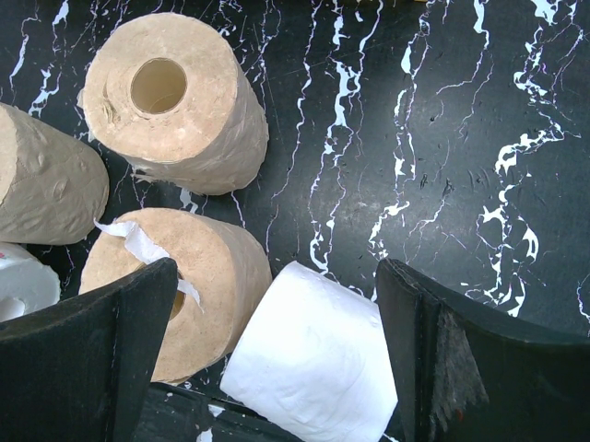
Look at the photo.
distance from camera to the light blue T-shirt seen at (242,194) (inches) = not in view
the surface at (279,165) ↔ the surface at (58,286) distance (inches) = 9.5
white roll in view = true
